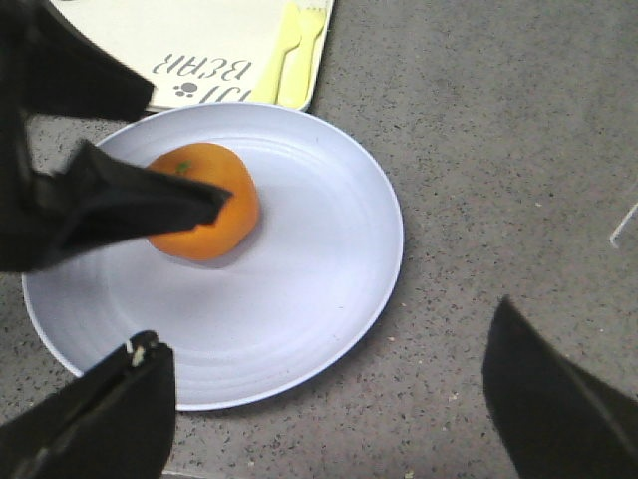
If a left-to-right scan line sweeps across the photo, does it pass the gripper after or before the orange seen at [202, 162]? After.
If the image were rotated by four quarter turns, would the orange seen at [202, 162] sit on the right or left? Left.
